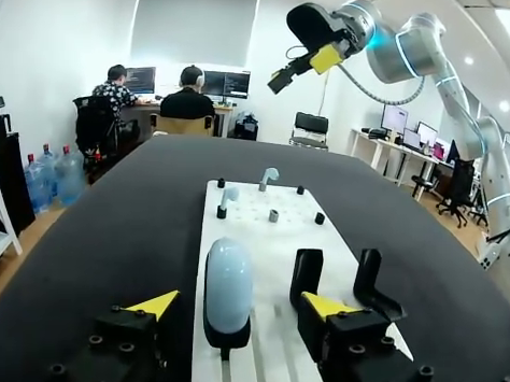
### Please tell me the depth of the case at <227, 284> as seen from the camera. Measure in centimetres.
around 10.5 cm

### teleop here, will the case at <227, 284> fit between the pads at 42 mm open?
yes

